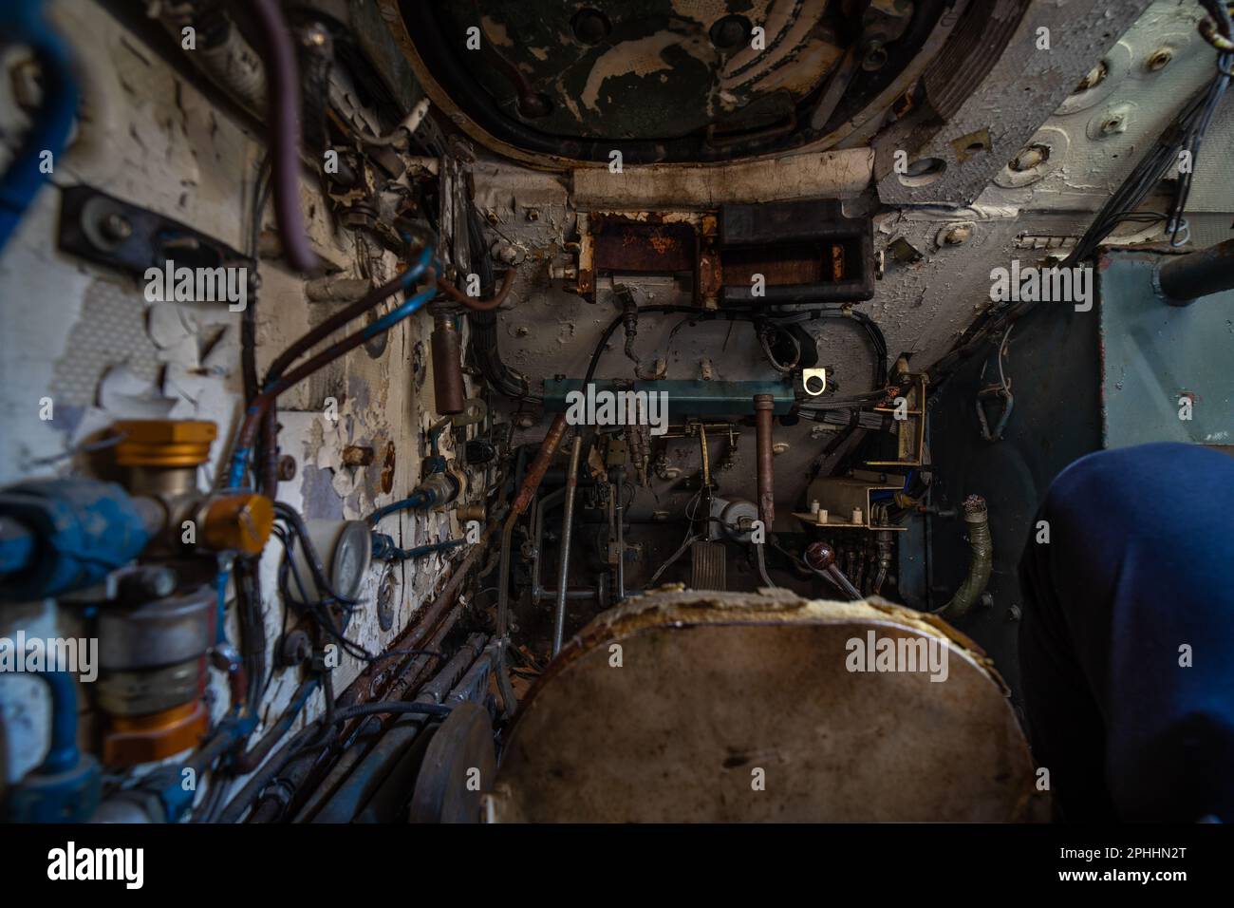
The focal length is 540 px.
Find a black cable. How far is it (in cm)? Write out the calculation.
Position in the image: (756, 319)
Endpoints: (607, 327), (881, 331)
Apparent size = √((881 - 607)² + (331 - 327)²) = 274 px
Actual size ≈ 41.1 cm
Distance = focal length · actual size / apparent size = 540 · 41.1 / 274 = 81.0 cm
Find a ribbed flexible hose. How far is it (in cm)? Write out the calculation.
Position in the image: (975, 562)
Endpoints: (962, 616), (983, 500)
Apparent size = √((983 - 962)² + (616 - 500)²) = 118 px
Actual size ≈ 17.8 cm
Distance = focal length · actual size / apparent size = 540 · 17.8 / 118 = 81.5 cm
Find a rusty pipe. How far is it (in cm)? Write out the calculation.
Position in the image: (506, 546)
Endpoints: (506, 714), (560, 413)
Apparent size = √((560 - 506)² + (714 - 413)²) = 306 px
Actual size ≈ 47.7 cm
Distance = focal length · actual size / apparent size = 540 · 47.7 / 306 = 84.2 cm
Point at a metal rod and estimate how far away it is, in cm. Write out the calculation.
Position in the image: (566, 541)
Endpoints: (555, 652), (578, 432)
Apparent size = √((578 - 555)² + (652 - 432)²) = 221 px
Actual size ≈ 32.9 cm
Distance = focal length · actual size / apparent size = 540 · 32.9 / 221 = 80.4 cm
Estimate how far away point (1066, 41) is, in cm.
49.7
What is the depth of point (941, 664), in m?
0.313
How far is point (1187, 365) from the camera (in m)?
0.652
